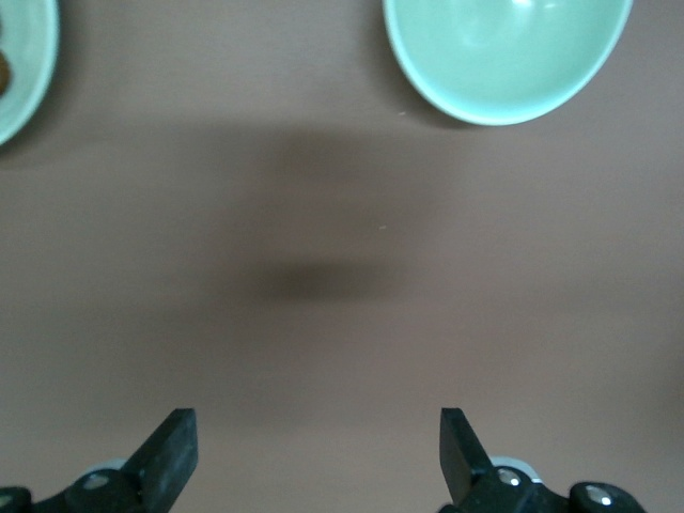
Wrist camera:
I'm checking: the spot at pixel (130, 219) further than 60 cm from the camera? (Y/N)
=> N
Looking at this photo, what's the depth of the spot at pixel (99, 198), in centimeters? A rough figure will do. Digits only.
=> 29
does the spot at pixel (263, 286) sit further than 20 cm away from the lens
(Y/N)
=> Y
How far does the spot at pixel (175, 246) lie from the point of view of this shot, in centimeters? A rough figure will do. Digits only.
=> 31
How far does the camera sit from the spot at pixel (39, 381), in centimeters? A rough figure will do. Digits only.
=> 34
